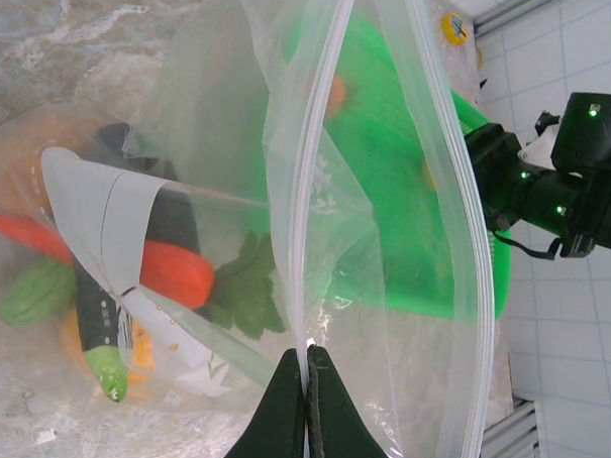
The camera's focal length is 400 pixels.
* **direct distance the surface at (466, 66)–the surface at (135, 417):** 73.1 cm.
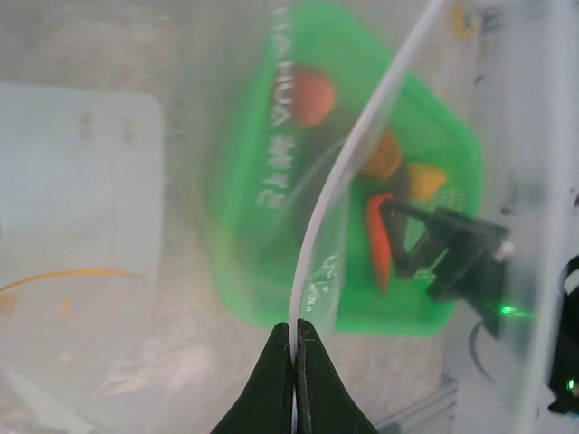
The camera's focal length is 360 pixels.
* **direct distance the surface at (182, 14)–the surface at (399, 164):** 30.9 cm.
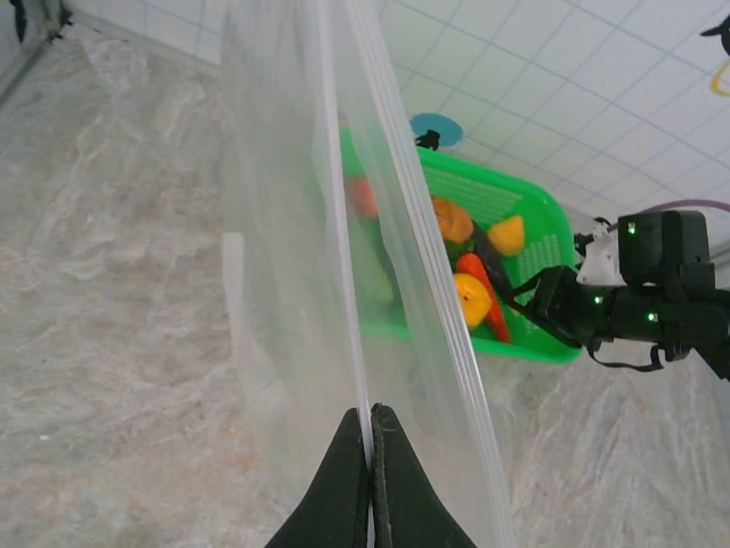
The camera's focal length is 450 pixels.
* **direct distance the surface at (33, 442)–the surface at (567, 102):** 75.7 cm.
